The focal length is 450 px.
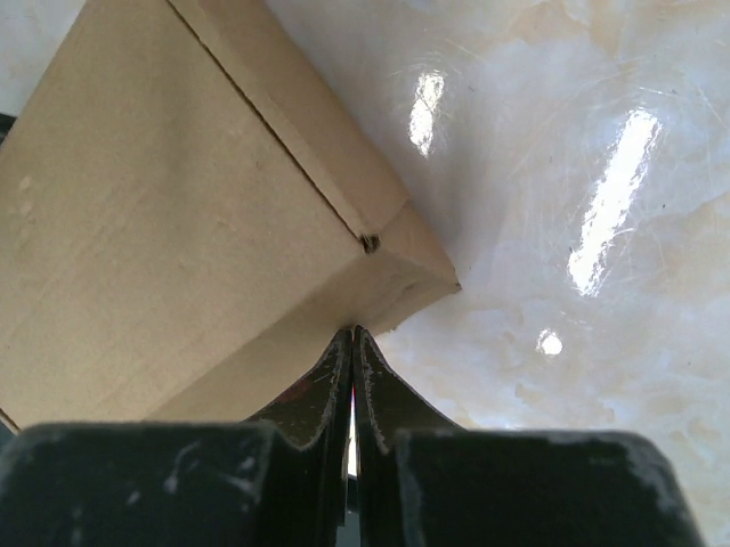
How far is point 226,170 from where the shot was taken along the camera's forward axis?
114 millimetres

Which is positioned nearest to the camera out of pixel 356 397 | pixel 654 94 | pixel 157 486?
pixel 157 486

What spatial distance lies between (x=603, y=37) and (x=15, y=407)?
24.6cm

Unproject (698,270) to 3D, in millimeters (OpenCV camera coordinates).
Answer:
(105, -2, 140)

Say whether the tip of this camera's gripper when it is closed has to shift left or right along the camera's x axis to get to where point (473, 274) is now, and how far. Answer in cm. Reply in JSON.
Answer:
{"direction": "right", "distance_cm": 4.3}

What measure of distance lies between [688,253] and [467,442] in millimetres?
143

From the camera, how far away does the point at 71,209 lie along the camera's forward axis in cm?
13.3

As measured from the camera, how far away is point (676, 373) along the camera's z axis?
153mm

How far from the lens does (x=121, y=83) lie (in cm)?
11.3

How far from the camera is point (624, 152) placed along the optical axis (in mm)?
134

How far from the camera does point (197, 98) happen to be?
10.9 centimetres

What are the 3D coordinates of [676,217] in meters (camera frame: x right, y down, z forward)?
(0.096, -0.019, 0.136)

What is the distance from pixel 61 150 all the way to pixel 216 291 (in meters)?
0.06

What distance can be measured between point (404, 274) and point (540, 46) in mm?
78

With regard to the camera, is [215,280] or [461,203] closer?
[215,280]

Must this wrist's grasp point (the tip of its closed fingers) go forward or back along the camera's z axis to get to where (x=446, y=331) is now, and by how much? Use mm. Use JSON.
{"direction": "forward", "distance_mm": 22}

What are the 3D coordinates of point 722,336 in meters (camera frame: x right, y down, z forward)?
(0.117, 0.019, 0.145)

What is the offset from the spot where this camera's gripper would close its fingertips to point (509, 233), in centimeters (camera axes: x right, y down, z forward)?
(5.3, -3.5, 0.3)

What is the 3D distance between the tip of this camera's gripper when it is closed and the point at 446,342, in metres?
0.04

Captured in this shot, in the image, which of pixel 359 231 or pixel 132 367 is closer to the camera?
pixel 359 231

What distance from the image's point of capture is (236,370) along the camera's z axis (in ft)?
0.48

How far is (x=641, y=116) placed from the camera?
12.9 cm

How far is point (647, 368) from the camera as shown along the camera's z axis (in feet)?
0.51

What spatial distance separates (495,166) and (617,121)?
37 mm

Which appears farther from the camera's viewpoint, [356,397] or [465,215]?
[465,215]

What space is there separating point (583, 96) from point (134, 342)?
0.525 feet

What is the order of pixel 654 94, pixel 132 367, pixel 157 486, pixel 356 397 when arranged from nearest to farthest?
1. pixel 157 486
2. pixel 356 397
3. pixel 654 94
4. pixel 132 367
